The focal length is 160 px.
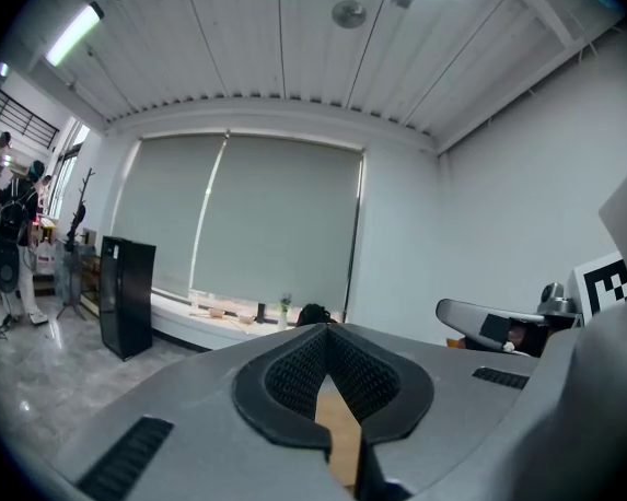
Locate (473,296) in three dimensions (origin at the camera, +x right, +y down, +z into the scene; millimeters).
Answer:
(1481, 462, 1138)

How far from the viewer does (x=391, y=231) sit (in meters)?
1.57

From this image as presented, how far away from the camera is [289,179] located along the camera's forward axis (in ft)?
5.62

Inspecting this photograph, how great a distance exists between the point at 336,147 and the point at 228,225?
60.41 inches

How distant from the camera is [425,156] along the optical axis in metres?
1.63

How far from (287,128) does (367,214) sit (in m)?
1.31

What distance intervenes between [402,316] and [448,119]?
2.28 m

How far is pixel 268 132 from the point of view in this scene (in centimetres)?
165.2

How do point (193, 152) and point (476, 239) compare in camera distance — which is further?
point (193, 152)

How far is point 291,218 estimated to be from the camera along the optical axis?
1704 mm

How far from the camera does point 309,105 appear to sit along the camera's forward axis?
1465 millimetres

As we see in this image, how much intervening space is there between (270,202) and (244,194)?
31.6 cm

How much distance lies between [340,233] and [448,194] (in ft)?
4.53

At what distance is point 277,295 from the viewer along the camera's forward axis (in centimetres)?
167.1

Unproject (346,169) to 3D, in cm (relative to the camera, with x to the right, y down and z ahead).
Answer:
(37.3, -94.4, 175.7)

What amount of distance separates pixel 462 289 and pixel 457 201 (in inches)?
37.17

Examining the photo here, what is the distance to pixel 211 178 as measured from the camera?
166.4 cm

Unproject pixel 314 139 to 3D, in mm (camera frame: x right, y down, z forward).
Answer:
(-1, -1295, 1696)

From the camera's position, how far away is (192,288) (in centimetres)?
161.4

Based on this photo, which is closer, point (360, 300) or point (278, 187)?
point (360, 300)
